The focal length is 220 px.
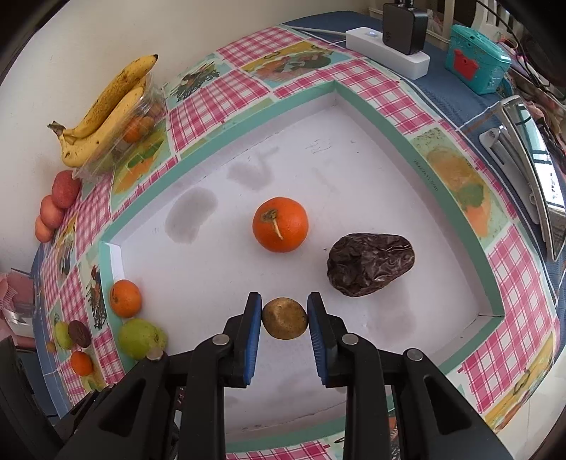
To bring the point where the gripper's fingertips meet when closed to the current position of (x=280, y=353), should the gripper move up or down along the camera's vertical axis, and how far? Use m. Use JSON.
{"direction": "down", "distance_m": 0.040}

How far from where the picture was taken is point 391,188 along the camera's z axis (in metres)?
0.144

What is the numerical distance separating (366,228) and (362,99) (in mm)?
103

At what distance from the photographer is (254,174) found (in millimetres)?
175

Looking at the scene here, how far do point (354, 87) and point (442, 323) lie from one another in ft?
0.745

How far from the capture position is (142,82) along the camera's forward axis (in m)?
0.203

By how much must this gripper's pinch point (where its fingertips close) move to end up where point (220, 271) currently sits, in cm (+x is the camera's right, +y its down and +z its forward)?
(-4.8, -1.5, 3.2)

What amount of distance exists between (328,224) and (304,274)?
0.127 feet

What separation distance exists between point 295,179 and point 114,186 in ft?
0.839

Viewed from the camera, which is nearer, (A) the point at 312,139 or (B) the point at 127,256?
(A) the point at 312,139

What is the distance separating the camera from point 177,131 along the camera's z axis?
215 millimetres

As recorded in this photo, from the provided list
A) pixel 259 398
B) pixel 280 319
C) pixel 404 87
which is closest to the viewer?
pixel 280 319

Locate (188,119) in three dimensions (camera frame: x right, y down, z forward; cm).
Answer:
(-11.6, -15.3, 21.8)

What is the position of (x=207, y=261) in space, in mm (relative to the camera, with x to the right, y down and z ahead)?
(-60, 14, 166)

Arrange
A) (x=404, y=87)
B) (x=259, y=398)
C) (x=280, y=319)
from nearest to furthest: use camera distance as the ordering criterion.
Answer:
(x=280, y=319) → (x=259, y=398) → (x=404, y=87)

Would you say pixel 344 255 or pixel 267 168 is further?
pixel 267 168

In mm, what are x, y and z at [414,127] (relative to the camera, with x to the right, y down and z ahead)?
(123, -107, 153)

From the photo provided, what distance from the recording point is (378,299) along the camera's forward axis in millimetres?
130

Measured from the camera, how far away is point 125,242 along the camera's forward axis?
199 millimetres

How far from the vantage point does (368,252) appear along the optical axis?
0.108 m

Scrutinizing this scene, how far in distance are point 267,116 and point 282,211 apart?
0.097 metres

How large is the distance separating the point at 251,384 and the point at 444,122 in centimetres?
29.4

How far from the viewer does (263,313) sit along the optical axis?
0.371 feet

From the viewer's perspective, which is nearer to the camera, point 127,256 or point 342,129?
point 342,129

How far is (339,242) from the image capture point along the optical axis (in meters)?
0.122

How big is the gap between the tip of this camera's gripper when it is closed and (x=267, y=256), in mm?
39

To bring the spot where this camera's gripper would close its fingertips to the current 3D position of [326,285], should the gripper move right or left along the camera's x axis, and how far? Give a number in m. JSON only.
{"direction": "right", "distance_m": 0.029}
